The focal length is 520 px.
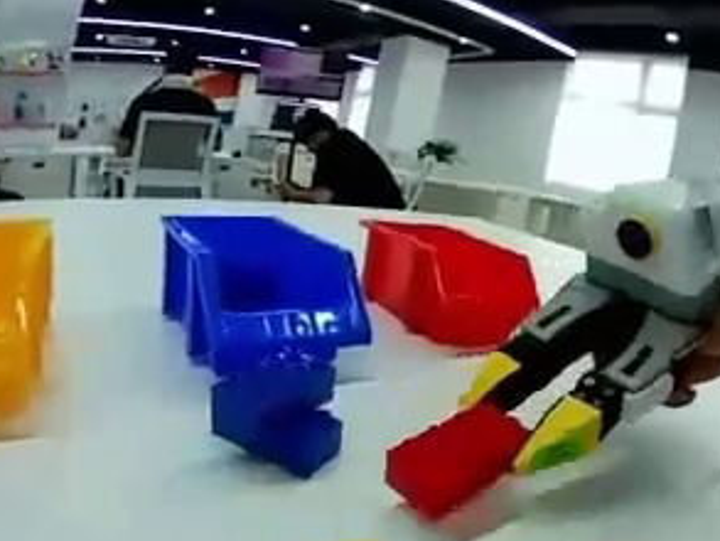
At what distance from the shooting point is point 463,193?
13.805ft

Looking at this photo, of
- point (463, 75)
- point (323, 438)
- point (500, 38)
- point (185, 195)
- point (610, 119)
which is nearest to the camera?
point (323, 438)

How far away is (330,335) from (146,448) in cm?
14.0

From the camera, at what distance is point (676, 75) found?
404.3cm

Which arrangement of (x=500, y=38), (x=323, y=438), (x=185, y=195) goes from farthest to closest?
(x=500, y=38) → (x=185, y=195) → (x=323, y=438)

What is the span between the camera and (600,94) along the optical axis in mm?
4712

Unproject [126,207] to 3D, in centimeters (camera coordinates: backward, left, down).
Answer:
(-90.8, 44.5, -12.3)

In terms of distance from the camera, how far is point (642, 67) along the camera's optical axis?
434.0 cm

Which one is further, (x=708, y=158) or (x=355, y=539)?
(x=708, y=158)

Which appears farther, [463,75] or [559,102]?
[463,75]

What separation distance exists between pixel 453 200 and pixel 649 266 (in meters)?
4.058

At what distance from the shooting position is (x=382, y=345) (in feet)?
1.363

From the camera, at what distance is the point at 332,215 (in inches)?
42.55

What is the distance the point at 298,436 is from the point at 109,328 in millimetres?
223

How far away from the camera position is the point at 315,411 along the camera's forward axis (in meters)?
0.250

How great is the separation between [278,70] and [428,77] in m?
2.765

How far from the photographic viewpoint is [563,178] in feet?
16.469

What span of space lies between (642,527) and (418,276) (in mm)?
282

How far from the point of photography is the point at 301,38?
18.812ft

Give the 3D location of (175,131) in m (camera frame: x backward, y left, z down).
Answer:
(-2.511, 0.971, -0.720)

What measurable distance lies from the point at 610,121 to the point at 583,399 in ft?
17.204

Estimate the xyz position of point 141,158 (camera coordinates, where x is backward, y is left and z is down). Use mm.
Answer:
(-2467, 1139, -582)

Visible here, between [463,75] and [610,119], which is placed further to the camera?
[463,75]
